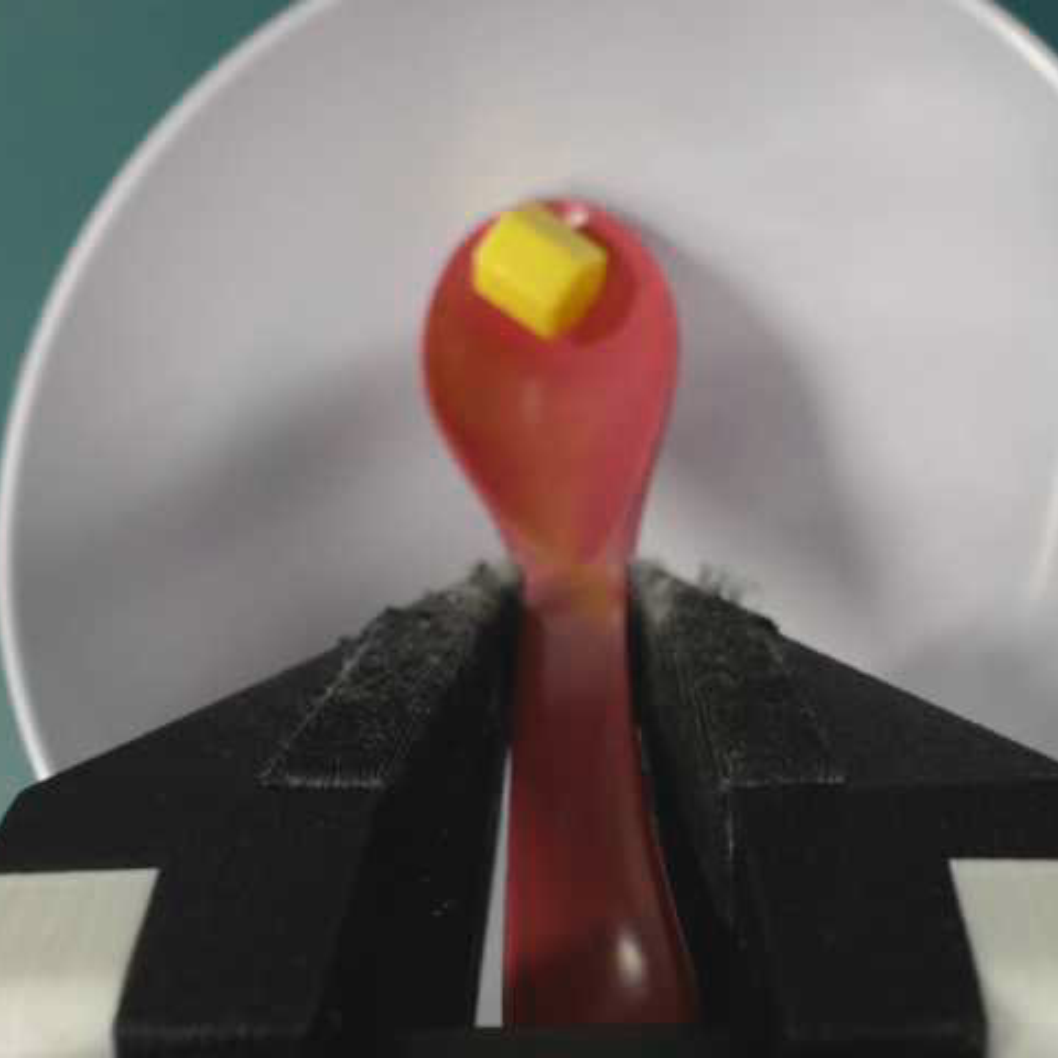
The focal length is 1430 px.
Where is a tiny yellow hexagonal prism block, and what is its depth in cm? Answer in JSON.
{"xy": [541, 270], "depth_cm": 20.1}
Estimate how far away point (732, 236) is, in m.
0.225
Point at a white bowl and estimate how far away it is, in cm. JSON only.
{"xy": [907, 331], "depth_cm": 20.9}
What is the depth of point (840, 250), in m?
0.214
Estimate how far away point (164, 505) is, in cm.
20.7
